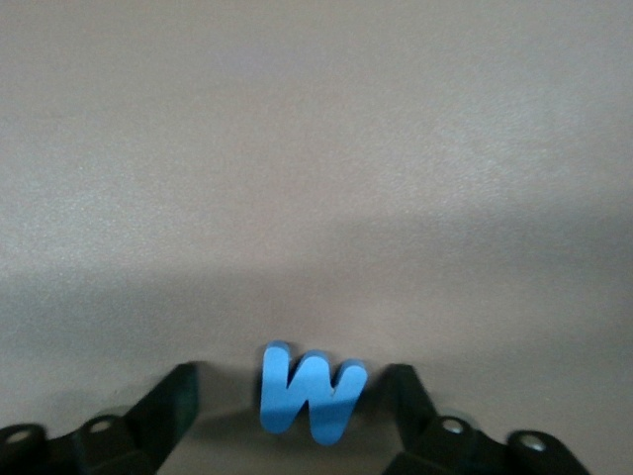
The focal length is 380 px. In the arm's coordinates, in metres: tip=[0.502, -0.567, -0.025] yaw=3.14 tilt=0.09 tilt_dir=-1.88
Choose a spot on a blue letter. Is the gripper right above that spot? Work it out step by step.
Blue letter: pixel (330, 405)
Spot straight below the gripper: (295, 386)
Offset right in the image ~ 0.014 m
Offset up in the image ~ 0.002 m
Image right, in the arm's axes = (cos(yaw), sin(yaw)) = (cos(3.14), sin(3.14)) = (-1.000, 0.002)
Image up, in the arm's axes = (-sin(yaw), cos(yaw)) = (-0.002, -1.000)
Move = offset right * image right + offset up * image up = 0.014 * (-1.000, 0.002) + 0.002 * (-0.002, -1.000) = (-0.014, -0.002) m
Target = tip + move = (0.502, -0.567) + (-0.014, -0.002) = (0.488, -0.569) m
Distance to move = sqrt((-0.014)**2 + (-0.002)**2) = 0.014 m
Lined up (within 0.02 m)? 0.014 < 0.02, so yes
